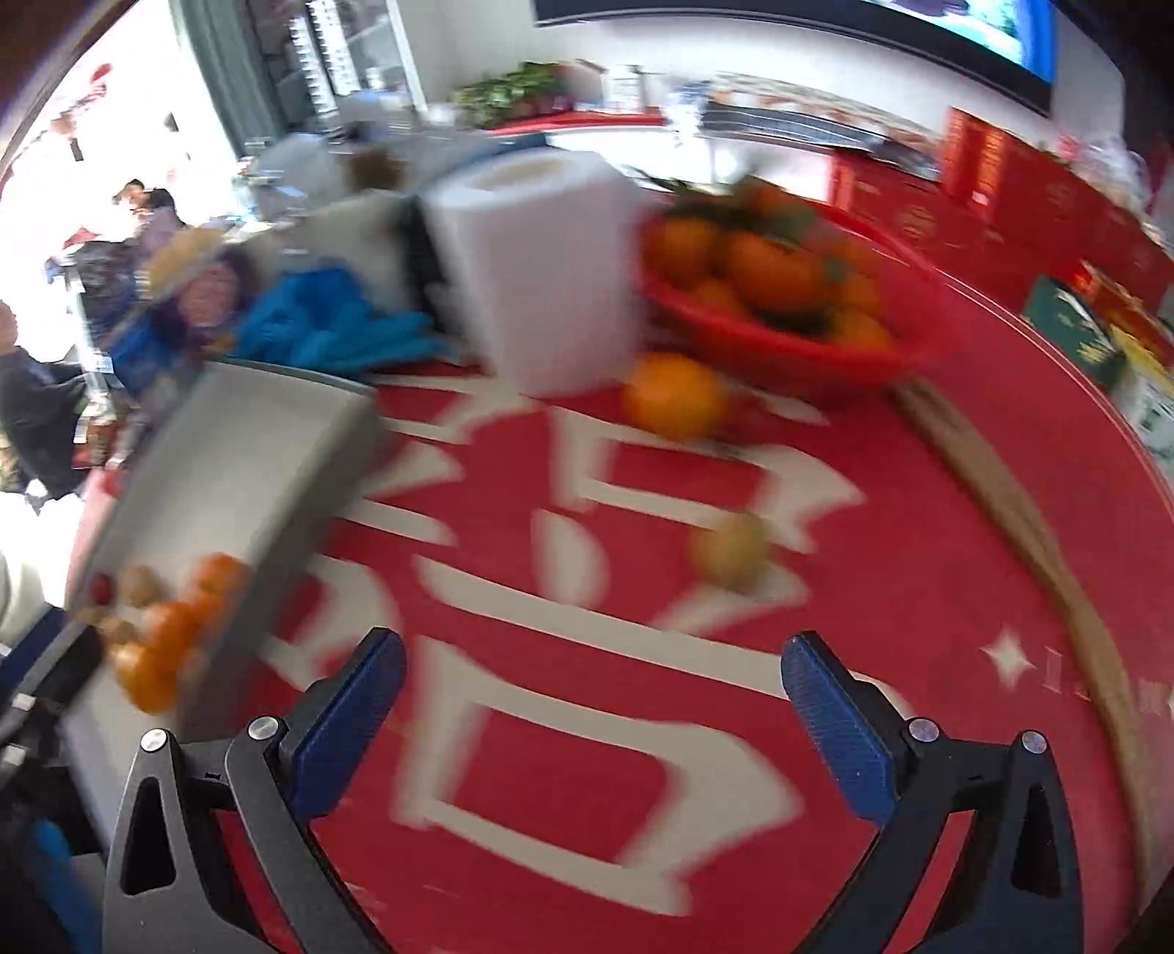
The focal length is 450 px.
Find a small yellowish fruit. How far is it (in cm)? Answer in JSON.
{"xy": [729, 551], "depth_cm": 13.5}
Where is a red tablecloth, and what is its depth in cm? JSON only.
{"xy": [916, 587], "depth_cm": 13.7}
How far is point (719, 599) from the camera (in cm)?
14.8
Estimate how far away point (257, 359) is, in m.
0.23
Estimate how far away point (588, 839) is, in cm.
11.1
